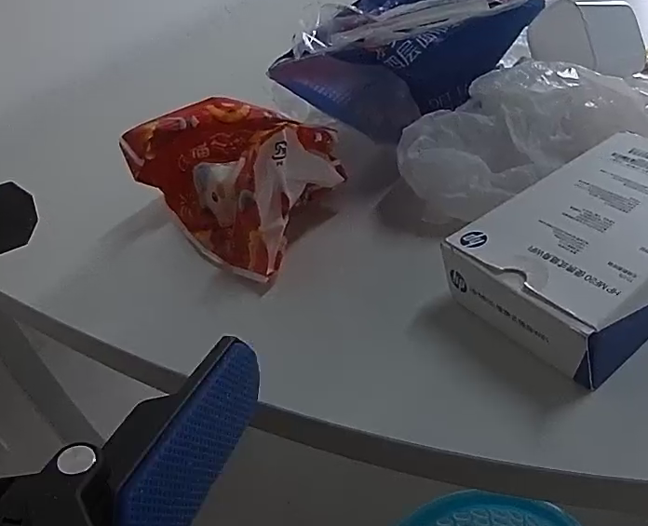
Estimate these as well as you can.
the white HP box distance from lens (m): 0.188
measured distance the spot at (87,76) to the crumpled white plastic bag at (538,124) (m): 0.816
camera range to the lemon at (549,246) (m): Can't see any lemon
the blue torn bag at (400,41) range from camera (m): 0.282
